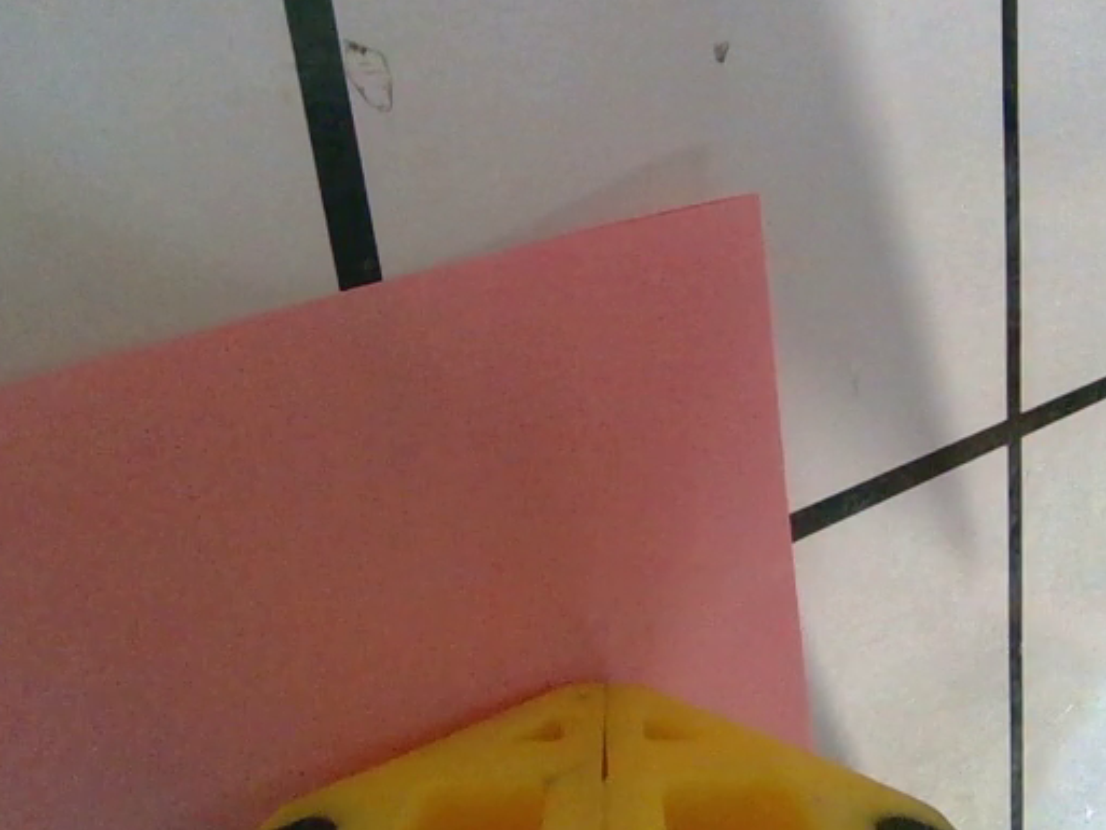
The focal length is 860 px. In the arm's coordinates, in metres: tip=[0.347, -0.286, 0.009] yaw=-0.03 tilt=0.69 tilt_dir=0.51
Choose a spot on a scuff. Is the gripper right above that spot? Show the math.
Scuff: pixel (367, 76)
Going straight down, the gripper lands at: (594, 725)
Error right in the image ≈ -0.024 m
Error up in the image ≈ 0.065 m
Image right, in the arm's axes = (cos(yaw), sin(yaw)) = (cos(-0.03), sin(-0.03)) = (1.000, -0.030)
Image up, in the arm's axes = (-sin(yaw), cos(yaw)) = (0.030, 1.000)
Move = error right × image right + error up × image up = -0.024 × (1.000, -0.030) + 0.065 × (0.030, 1.000) = (-0.022, 0.066) m
Goal = tip + move = (0.347, -0.286) + (-0.022, 0.066) = (0.325, -0.220) m
Distance to move = √((-0.022)² + 0.066²) = 0.070 m
Lined up (within 0.02 m)? 0.070 ≥ 0.02, so no
